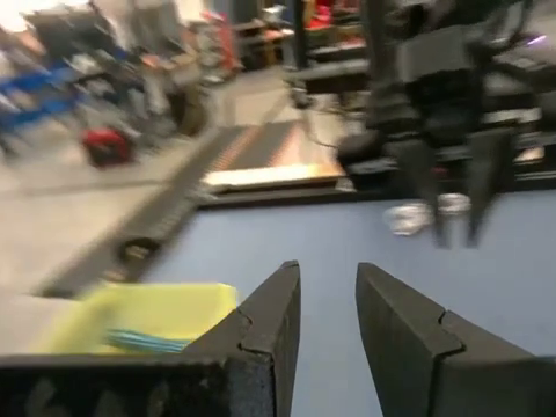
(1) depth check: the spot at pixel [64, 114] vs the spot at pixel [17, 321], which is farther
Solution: spot at pixel [64, 114]
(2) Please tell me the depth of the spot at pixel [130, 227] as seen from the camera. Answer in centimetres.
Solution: 272
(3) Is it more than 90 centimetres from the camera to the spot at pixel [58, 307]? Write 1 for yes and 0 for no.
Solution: 1
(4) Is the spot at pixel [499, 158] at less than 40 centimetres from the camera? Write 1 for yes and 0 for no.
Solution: 1
